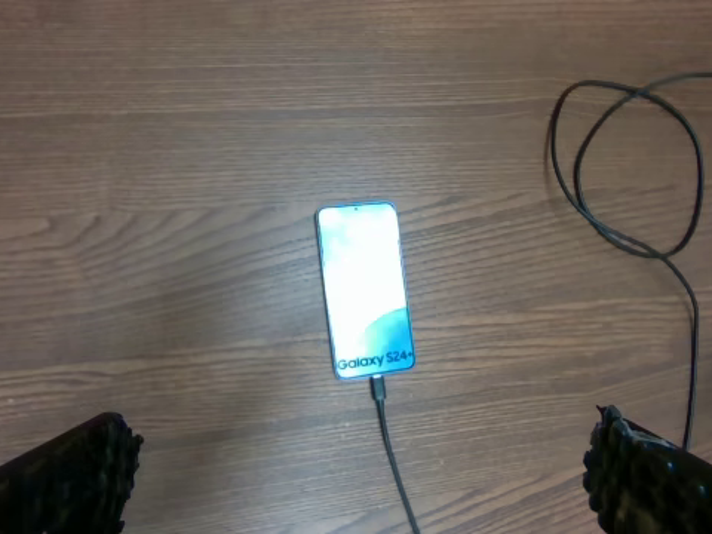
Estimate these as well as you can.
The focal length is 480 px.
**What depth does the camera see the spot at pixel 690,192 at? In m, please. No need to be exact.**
0.54 metres.

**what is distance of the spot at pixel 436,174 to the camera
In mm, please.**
478 millimetres.

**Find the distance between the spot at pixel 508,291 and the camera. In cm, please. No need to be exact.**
48 centimetres.

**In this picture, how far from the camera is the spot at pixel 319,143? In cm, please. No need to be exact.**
46 centimetres.

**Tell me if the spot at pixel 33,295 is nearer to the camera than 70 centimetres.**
Yes.

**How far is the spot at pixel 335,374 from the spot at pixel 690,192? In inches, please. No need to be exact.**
18 inches.

